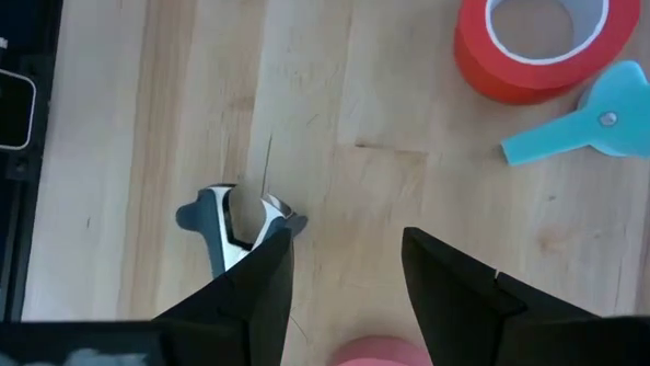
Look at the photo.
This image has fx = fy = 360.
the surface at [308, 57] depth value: 18.2 centimetres
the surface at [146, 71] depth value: 20.6 centimetres
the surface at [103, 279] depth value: 20.5 centimetres
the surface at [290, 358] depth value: 17.6 centimetres
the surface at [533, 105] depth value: 15.5 centimetres
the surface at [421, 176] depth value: 16.5 centimetres
